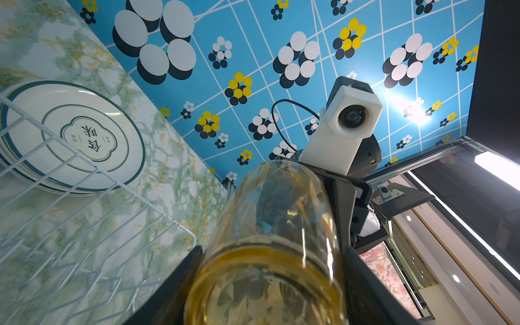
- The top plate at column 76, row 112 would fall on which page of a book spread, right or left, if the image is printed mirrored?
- right
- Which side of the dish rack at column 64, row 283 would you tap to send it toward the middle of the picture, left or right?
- left
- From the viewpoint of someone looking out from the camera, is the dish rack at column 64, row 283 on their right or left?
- left
